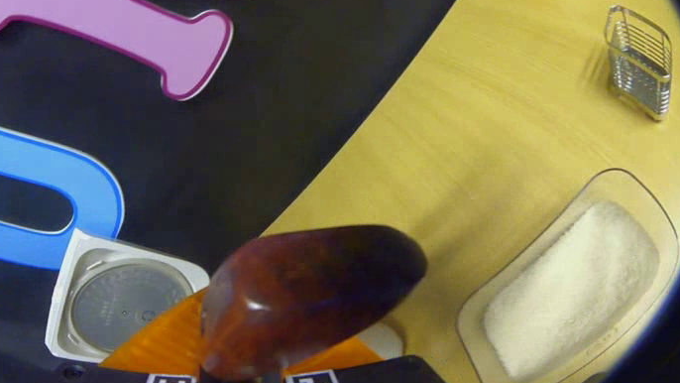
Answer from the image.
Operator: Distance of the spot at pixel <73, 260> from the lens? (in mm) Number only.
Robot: 270
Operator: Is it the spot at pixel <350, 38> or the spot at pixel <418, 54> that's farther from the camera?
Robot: spot at pixel <418, 54>
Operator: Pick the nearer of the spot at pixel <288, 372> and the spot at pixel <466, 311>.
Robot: spot at pixel <288, 372>
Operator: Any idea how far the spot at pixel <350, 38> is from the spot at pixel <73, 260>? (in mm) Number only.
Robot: 490
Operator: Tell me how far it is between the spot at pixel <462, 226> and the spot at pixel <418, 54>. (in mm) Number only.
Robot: 357
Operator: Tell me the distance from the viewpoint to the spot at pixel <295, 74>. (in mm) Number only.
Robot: 388
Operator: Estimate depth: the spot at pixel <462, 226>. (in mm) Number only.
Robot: 422
